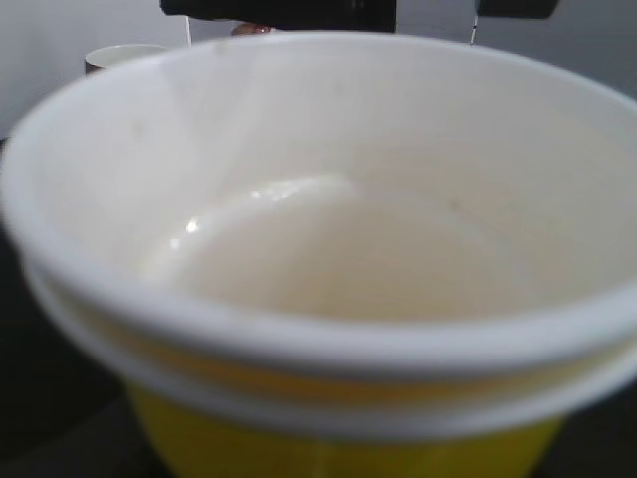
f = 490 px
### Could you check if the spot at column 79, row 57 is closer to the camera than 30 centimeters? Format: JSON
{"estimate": false}

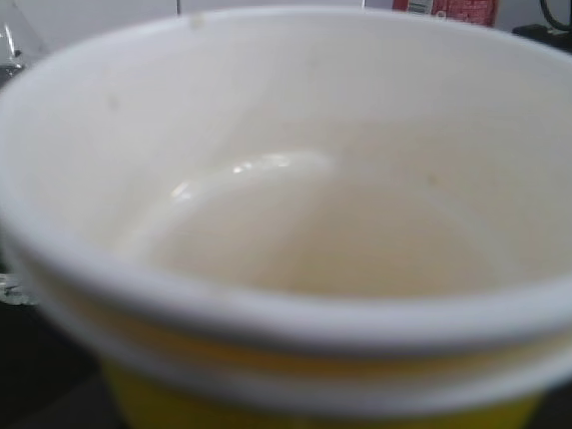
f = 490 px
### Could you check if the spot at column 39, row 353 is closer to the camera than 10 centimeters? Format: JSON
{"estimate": false}

